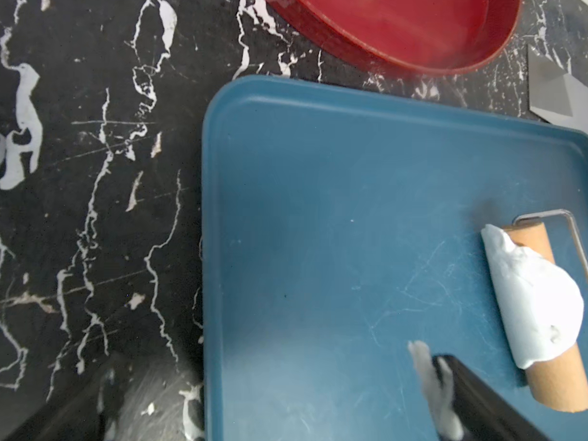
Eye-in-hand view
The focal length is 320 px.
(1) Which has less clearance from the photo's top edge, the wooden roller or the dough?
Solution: the dough
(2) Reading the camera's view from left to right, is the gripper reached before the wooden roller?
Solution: yes
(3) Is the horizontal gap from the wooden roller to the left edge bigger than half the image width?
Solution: yes
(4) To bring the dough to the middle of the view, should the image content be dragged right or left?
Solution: left
